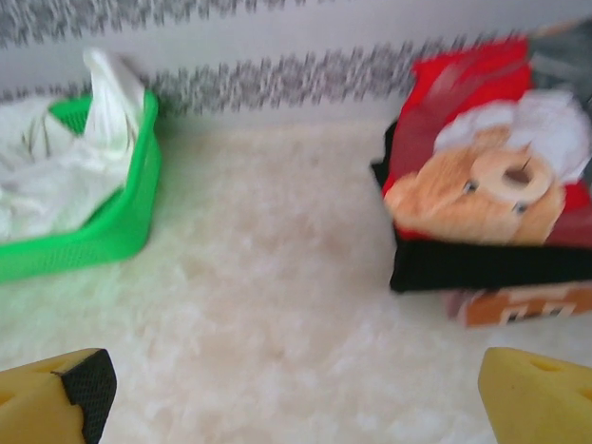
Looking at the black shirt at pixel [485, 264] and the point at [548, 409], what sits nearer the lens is the point at [548, 409].
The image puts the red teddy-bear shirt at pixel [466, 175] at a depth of 30 centimetres.
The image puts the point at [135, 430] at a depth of 33 centimetres.
